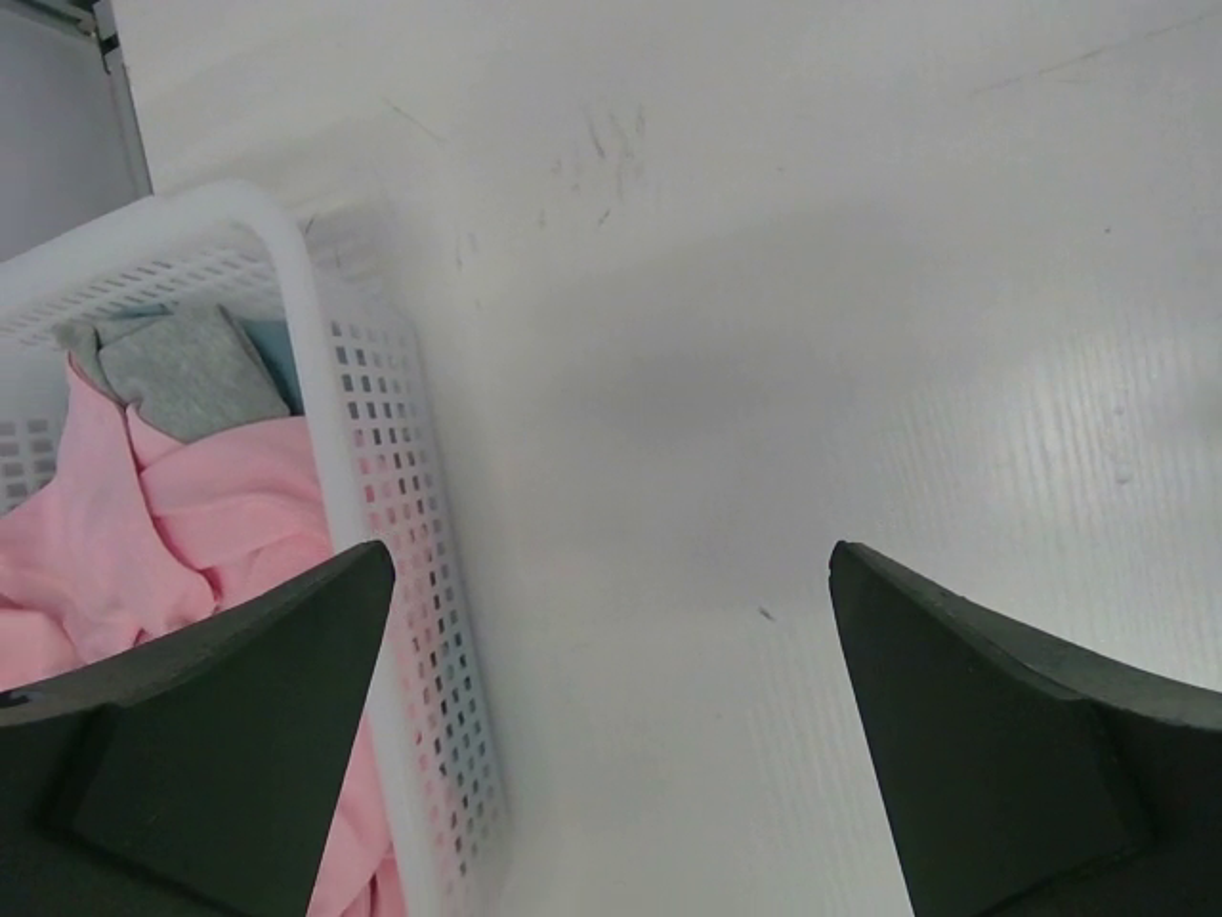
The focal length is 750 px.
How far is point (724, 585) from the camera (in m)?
0.31
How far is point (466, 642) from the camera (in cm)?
34.9
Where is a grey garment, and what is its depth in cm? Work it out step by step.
Pixel: (193, 373)
Endpoints: (165, 316), (180, 439)
Size in the image = √((180 − 165)² + (439 − 316)²) = 124 px
True size ≈ 5.4 cm
Distance = focal length × true size ÷ size in the image = 750 × 5.4 ÷ 124 = 32.7 cm
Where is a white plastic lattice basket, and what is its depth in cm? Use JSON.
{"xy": [205, 247], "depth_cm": 27.9}
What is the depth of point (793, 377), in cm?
29.0
